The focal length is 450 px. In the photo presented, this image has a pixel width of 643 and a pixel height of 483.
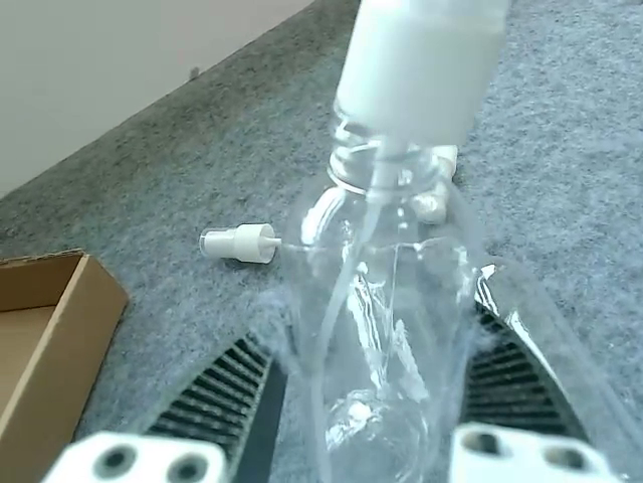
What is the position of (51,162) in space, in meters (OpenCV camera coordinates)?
(-0.242, -0.069, 0.409)

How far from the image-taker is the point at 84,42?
1.261ft

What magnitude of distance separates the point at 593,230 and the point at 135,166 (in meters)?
0.326

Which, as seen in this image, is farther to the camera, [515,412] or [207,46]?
[207,46]

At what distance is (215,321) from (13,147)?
27.8 cm

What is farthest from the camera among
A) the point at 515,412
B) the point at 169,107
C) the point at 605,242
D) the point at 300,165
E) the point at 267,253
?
the point at 169,107

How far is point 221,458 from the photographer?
77mm

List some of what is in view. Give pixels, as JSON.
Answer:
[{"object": "clear bottle", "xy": [381, 332]}]

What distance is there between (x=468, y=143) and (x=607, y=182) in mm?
79

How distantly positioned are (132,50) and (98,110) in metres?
0.061

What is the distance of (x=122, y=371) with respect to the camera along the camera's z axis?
0.777 feet

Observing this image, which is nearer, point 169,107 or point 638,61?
point 638,61

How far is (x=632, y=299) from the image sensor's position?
18.8 cm

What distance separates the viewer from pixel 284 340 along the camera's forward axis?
4.61 inches

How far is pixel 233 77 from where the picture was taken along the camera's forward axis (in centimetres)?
43.0

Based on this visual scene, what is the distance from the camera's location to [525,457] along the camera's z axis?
7.1cm

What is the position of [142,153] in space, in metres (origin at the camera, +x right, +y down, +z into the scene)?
(-0.151, -0.073, 0.383)

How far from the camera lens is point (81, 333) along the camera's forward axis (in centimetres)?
22.7
